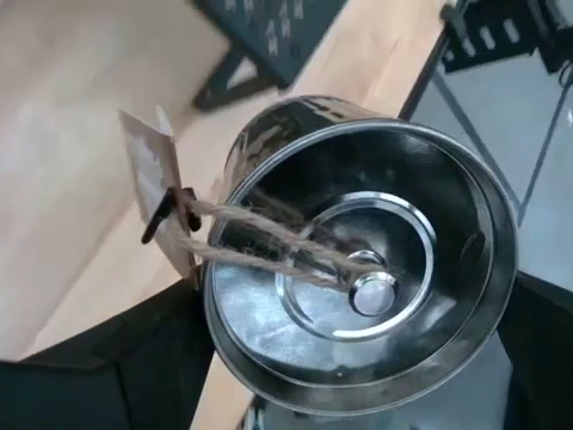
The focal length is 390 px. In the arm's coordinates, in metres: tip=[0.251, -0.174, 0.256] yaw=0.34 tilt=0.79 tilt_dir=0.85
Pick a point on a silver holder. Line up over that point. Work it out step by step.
Silver holder: at (357, 258)
Spot straight below the gripper: (361, 286)
Offset right in the picture ≈ -0.012 m
Offset up in the picture ≈ 0.009 m
Picture right, in the arm's axes = (cos(yaw), sin(yaw)) = (cos(0.34), sin(0.34)) = (0.943, 0.333)
Picture up, in the arm's axes = (-sin(yaw), cos(yaw)) = (-0.333, 0.943)
Move = offset right × picture right + offset up × picture up = -0.012 × (0.943, 0.333) + 0.009 × (-0.333, 0.943) = (-0.014, 0.004) m
New position = tip + move = (0.251, -0.174) + (-0.014, 0.004) = (0.237, -0.170) m
Distance to move = √((-0.014)² + 0.004²) = 0.015 m
Lined up already (within 0.02 m)? 0.015 < 0.02, so yes
